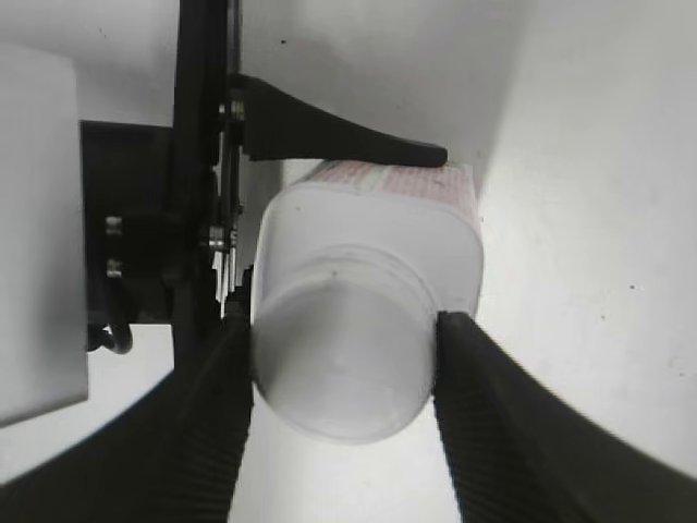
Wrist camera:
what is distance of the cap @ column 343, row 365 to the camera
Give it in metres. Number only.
0.105

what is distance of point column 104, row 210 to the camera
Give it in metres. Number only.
0.148

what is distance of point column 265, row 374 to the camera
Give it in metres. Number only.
0.108

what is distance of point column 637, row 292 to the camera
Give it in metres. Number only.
0.214

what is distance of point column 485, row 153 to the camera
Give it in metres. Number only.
0.208

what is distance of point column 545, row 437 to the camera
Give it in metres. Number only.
0.072

